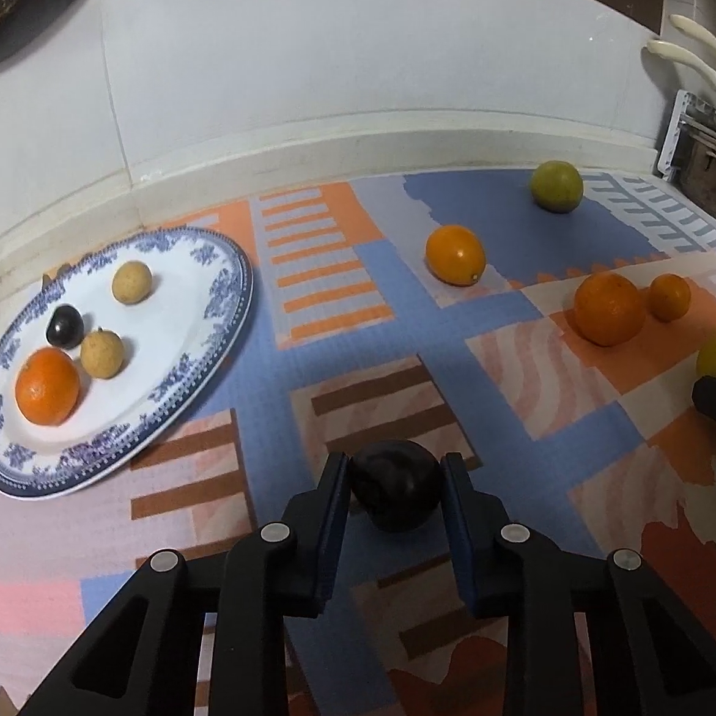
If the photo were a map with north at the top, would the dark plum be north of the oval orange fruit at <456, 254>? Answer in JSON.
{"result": "no"}

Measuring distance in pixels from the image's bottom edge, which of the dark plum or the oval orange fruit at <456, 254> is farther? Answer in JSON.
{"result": "the oval orange fruit"}

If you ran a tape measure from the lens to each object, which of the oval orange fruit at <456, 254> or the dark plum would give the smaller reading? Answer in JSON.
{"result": "the dark plum"}

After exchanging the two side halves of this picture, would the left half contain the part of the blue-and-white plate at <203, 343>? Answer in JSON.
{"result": "no"}

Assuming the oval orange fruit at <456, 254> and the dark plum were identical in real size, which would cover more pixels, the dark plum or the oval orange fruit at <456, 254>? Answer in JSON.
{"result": "the dark plum"}

